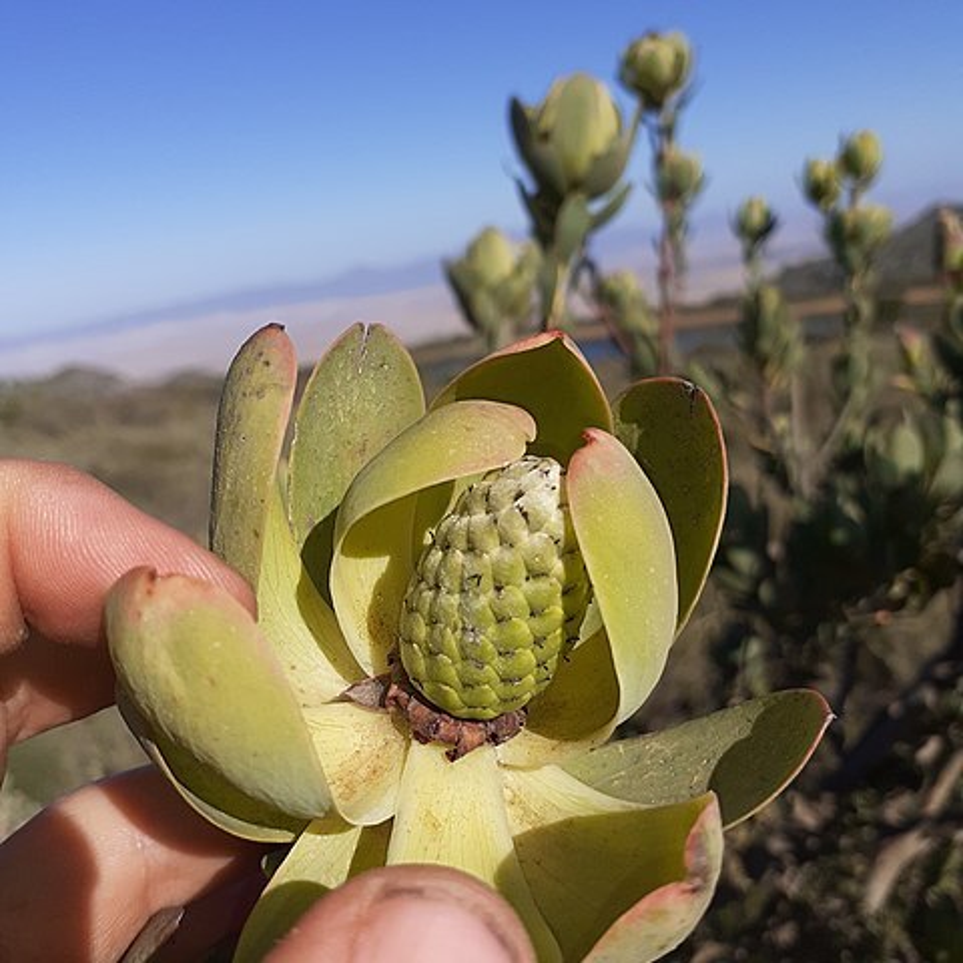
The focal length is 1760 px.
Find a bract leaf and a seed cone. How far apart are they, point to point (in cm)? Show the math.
Bract leaf: pixel (624, 562), depth ≈ 16.9 cm
Seed cone: pixel (496, 594), depth ≈ 17.9 cm
Offset in the image plane ≈ 1.3 cm
Depth offset = 17.9 - 16.9 = 1.0 cm
Straight-line distance = sqrt(offset in the image plane^2 + depth offset^2) = sqrt(1.3^2 + 1.0^2) = 1.6 cm
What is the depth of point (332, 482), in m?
0.197
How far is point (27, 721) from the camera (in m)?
0.243
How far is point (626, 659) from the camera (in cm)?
17.2
